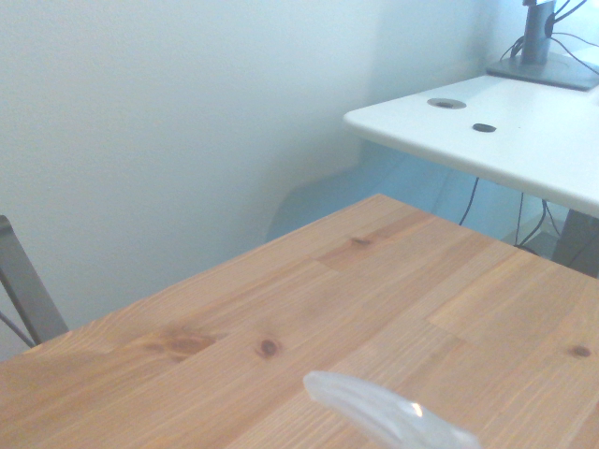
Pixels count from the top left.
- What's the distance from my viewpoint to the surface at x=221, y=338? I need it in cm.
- 45.8 centimeters
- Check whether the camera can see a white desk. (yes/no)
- Yes
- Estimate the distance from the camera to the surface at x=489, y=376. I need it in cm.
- 43.6 centimeters
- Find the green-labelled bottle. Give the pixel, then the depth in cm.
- Not in frame
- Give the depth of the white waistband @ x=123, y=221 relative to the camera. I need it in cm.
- Can't see any white waistband
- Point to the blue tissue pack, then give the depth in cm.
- No blue tissue pack in view
